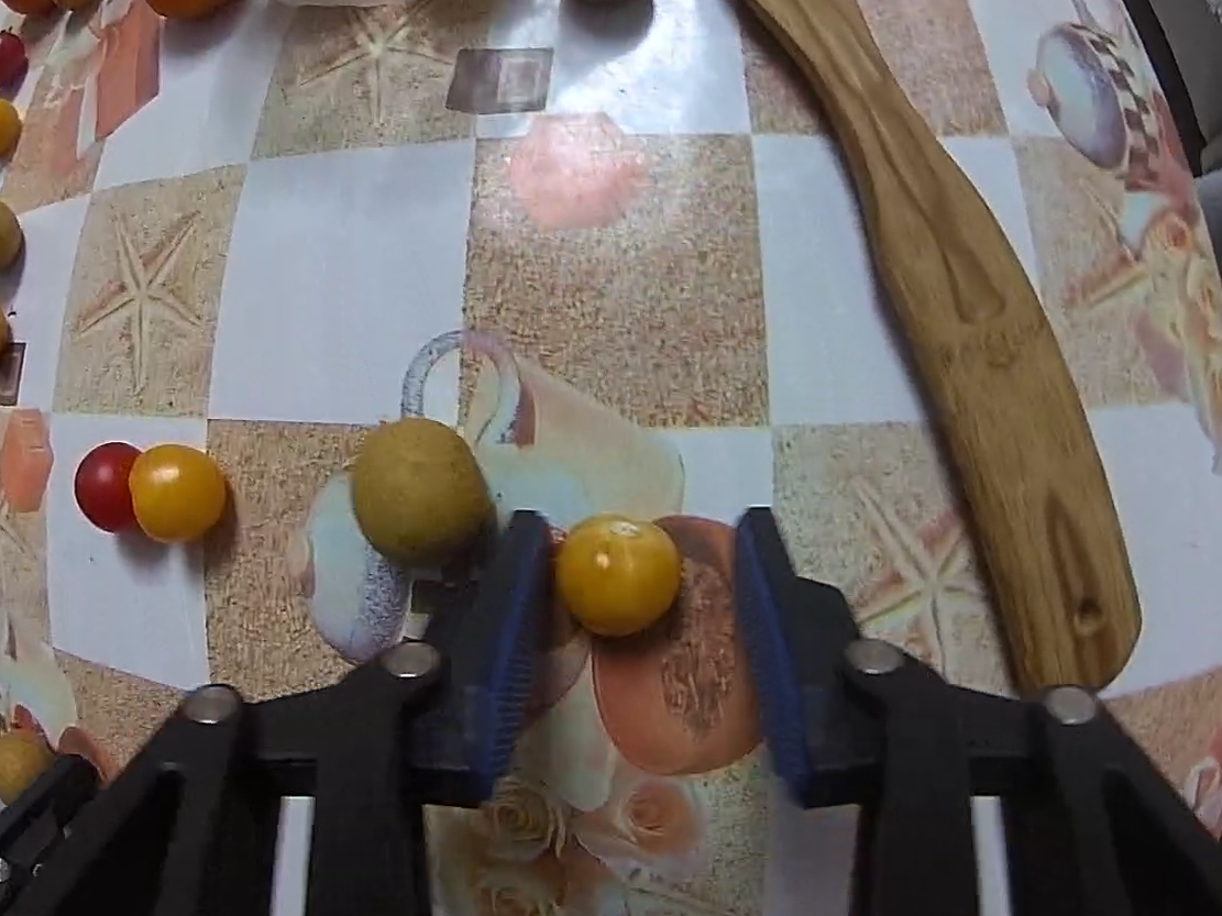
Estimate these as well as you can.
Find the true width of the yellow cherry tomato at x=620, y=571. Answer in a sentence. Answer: For the yellow cherry tomato at x=620, y=571, the width is 0.022 metres.
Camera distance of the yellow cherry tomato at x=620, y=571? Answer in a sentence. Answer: The yellow cherry tomato at x=620, y=571 appears at a camera distance of 0.109 metres.
